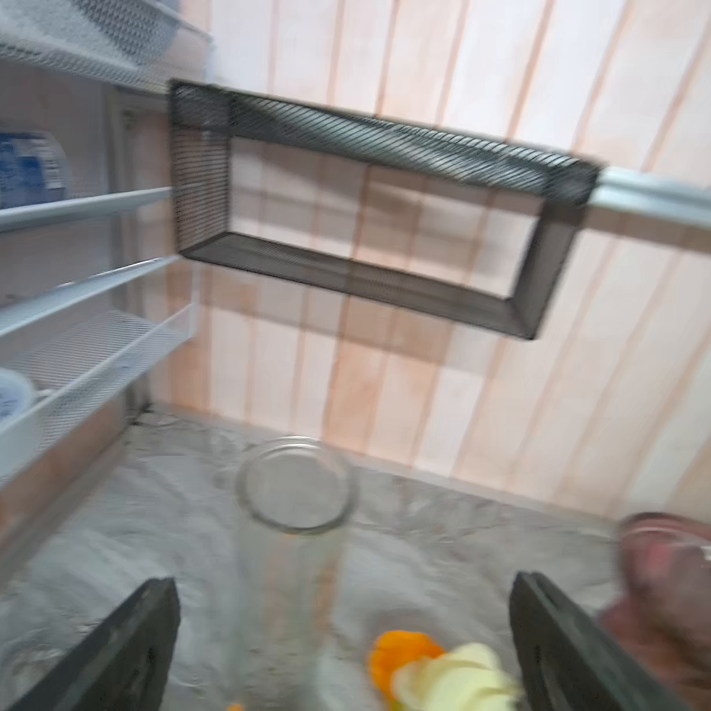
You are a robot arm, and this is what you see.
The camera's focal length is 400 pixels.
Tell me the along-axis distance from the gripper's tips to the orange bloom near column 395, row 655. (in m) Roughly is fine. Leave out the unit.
0.12

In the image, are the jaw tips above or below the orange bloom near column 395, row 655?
above

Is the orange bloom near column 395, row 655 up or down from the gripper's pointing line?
down

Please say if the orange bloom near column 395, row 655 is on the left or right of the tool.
right

